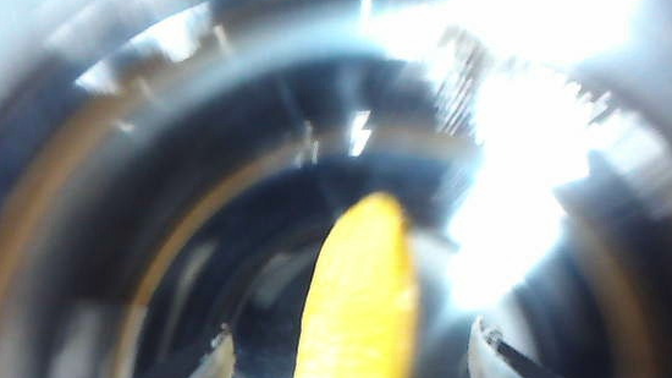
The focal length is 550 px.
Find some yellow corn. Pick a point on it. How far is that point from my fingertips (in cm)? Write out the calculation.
Where the fingertips would meet: at (363, 366), depth ≈ 12.3 cm
Yellow corn: at (356, 346), depth ≈ 17.0 cm
Ahead = object depth - fingertip depth = 17.0 - 12.3 = 4.7 cm
Right of the fingertips ≈ -0.2 cm
Down from the fingertips ≈ 0.5 cm
Distance = √(ahead² + right² + down²) = √(4.7² + (-0.2)² + 0.5²) = 4.7 cm
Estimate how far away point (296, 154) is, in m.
0.214
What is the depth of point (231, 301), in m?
0.217
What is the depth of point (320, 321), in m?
0.175
